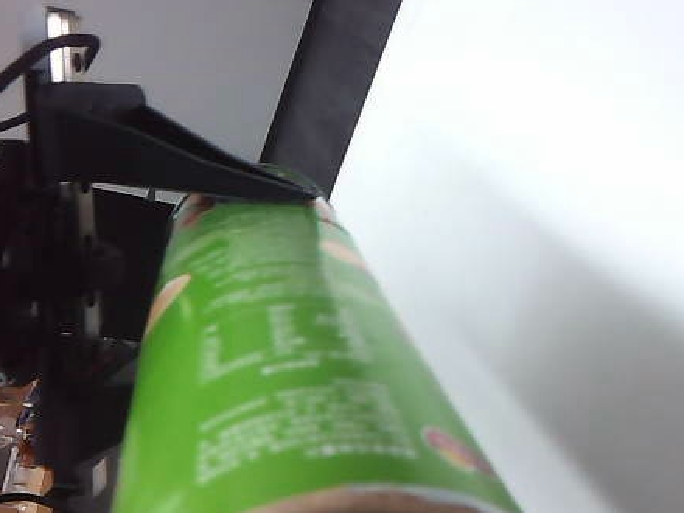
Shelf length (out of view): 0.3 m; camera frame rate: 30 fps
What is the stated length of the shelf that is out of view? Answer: 0.3 m
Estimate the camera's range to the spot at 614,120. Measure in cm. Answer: 27.6 cm
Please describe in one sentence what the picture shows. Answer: A black robotic gripper holds a green cylindrical can with pale printed text, beside a plain white surface.
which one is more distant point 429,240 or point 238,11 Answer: Point 238,11
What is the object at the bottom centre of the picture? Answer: A green cylindrical can
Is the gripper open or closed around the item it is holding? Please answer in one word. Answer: Closed
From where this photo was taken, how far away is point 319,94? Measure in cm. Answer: 246.1 cm
